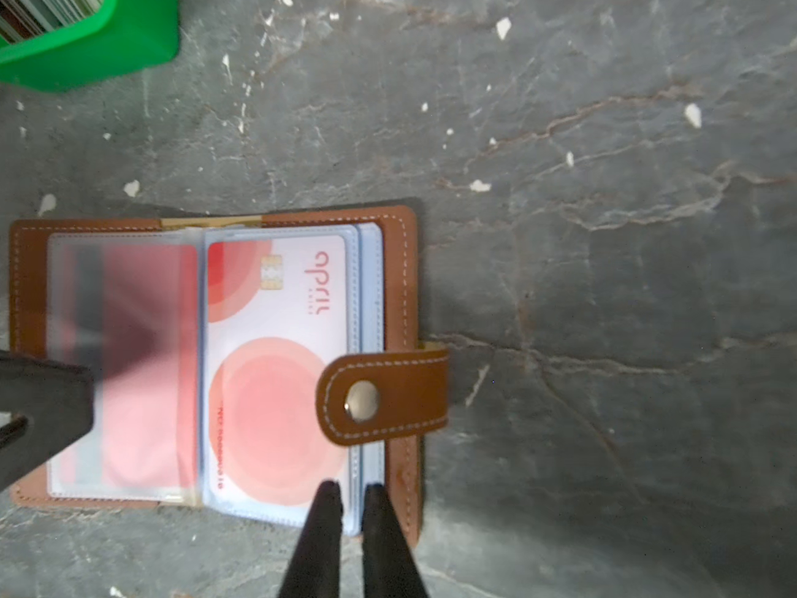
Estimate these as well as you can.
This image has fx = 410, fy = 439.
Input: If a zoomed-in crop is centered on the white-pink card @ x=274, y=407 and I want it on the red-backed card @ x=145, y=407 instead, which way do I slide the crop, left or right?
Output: left
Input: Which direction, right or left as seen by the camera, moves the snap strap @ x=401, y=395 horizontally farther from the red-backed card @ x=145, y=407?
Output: right
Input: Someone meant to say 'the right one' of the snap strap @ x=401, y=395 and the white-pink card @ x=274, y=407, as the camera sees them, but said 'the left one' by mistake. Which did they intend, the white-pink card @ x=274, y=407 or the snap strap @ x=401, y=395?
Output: the snap strap
